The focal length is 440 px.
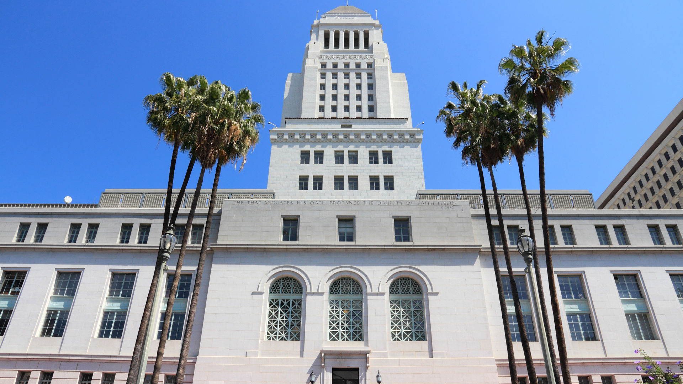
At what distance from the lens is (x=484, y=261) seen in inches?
1134

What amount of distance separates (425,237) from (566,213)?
10.0 m

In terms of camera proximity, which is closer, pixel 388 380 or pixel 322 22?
pixel 388 380

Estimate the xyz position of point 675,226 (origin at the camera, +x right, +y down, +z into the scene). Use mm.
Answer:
(22902, 2377, 30375)

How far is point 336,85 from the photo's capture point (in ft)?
167

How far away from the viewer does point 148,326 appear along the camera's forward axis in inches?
661

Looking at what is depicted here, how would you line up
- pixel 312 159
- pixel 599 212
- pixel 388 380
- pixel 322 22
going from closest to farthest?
1. pixel 388 380
2. pixel 599 212
3. pixel 312 159
4. pixel 322 22

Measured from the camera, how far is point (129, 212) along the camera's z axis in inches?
1205

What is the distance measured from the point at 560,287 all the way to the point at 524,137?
10.1 m

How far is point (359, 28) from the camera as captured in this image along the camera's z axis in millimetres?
57594

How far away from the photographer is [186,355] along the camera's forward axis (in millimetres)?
21844

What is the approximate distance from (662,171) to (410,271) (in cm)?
5467

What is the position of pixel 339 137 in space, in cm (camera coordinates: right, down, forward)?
(-15, -501, 4038)

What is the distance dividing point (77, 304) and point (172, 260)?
6177mm

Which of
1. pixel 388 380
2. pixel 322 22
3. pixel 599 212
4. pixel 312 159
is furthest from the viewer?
pixel 322 22

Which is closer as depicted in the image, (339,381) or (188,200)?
(339,381)

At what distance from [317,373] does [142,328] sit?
9.76 meters

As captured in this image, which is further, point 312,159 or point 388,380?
point 312,159

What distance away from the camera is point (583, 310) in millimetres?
27484

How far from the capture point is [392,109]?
159 feet

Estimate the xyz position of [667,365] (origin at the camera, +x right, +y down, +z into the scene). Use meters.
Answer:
(18.91, 10.05, 25.69)

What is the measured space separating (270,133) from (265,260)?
15754 mm

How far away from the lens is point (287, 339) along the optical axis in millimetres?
26297
